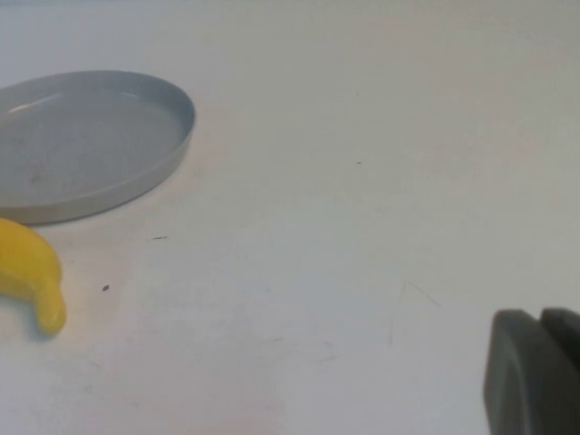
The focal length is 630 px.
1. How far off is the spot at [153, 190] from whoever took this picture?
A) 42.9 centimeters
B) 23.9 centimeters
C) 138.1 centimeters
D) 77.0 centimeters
A
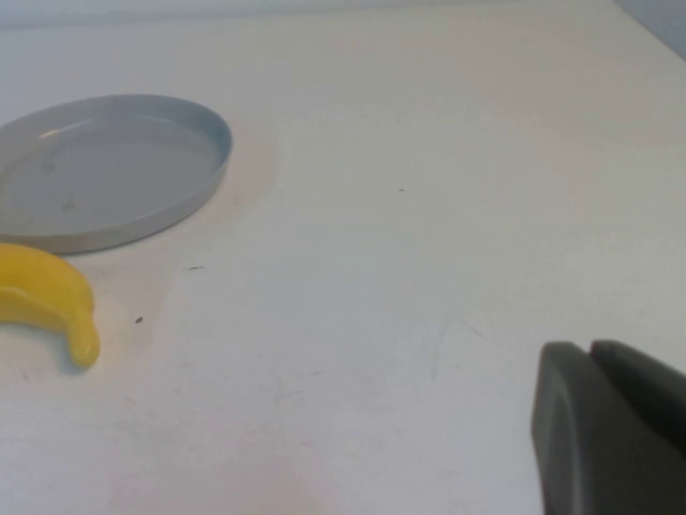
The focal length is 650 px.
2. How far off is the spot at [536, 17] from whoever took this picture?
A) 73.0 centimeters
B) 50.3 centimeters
A
